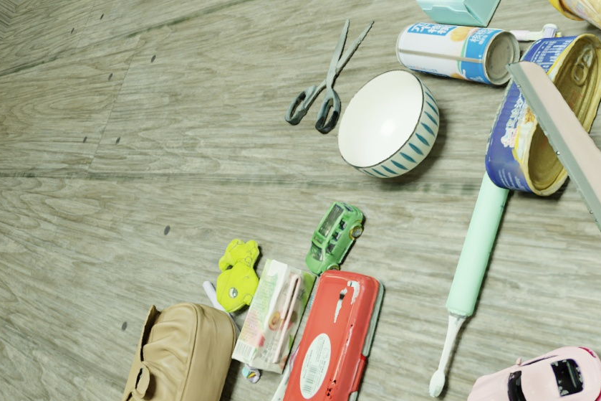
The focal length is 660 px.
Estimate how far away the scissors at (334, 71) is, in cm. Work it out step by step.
Opposite edges: (370, 23), (330, 131)
Real size across the line of sight ≈ 15.4 cm
Size in pixels = √((370 - 330)² + (131 - 23)²) = 115 px
Depth = focal length × real size / size in pixels = 660 × 15.4 / 115 = 88.4 cm
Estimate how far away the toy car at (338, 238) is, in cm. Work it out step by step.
Opposite edges: (355, 206), (312, 272)
Real size across the line of sight ≈ 9.0 cm
Size in pixels = √((355 - 312)² + (272 - 206)²) = 79 px
Depth = focal length × real size / size in pixels = 660 × 9.0 / 79 = 75.2 cm
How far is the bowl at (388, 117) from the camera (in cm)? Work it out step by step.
Opposite edges: (390, 70), (390, 177)
Real size across the line of sight ≈ 11.6 cm
Size in pixels = 177 - 70 = 107 px
Depth = focal length × real size / size in pixels = 660 × 11.6 / 107 = 71.6 cm
